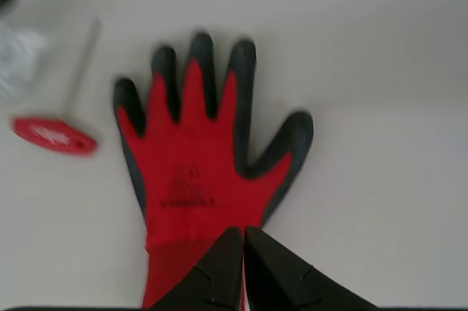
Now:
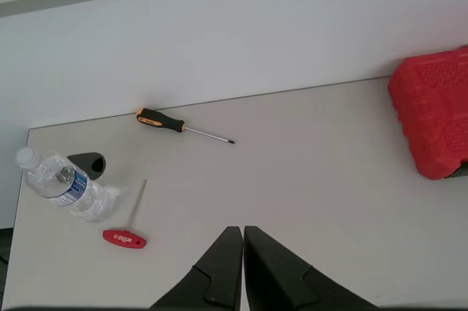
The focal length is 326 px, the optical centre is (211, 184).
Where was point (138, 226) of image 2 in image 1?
[83, 115]
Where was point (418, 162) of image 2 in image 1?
out of view
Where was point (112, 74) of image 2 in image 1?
out of view
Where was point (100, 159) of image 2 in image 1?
out of view
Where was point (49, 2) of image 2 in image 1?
out of view
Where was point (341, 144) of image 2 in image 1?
out of view
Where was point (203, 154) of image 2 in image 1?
out of view
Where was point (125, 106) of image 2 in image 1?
out of view
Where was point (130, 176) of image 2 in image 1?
[69, 11]
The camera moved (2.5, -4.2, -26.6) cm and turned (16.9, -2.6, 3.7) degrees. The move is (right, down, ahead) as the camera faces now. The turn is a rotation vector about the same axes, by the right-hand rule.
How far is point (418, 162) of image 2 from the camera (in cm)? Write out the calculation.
Same point in image 1: out of view, so can't triangulate
Estimated depth ~ 52.7 cm
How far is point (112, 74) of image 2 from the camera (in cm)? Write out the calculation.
Same point in image 1: out of view, so can't triangulate
Estimated depth ~ 53.6 cm
